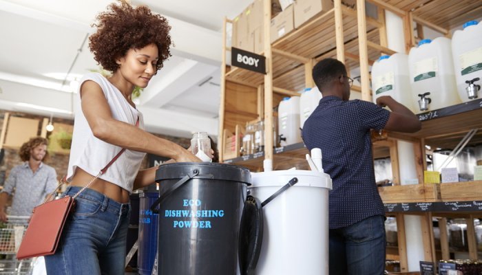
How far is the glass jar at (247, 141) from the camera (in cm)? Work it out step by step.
Edges: (249, 123), (246, 155)
True size ≈ 29.6 cm
Size in the image = √((249 - 246)² + (155 - 123)²) = 32 px
Focal length ≈ 380 px
Distance = focal length · true size / size in the image = 380 · 29.6 / 32 = 351.5 cm
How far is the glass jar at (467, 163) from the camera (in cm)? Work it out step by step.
Edges: (469, 146), (469, 180)
True size ≈ 30.5 cm
Size in the image = 180 - 146 = 34 px
Distance = focal length · true size / size in the image = 380 · 30.5 / 34 = 340.9 cm
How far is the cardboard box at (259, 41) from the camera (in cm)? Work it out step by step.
Edges: (258, 27), (259, 53)
True size ≈ 26.7 cm
Size in the image = √((259 - 258)² + (53 - 27)²) = 26 px
Distance = focal length · true size / size in the image = 380 · 26.7 / 26 = 390.2 cm
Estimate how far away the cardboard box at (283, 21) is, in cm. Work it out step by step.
Edges: (292, 4), (272, 42)
True size ≈ 37.5 cm
Size in the image = √((292 - 272)² + (42 - 4)²) = 43 px
Distance = focal length · true size / size in the image = 380 · 37.5 / 43 = 331.4 cm
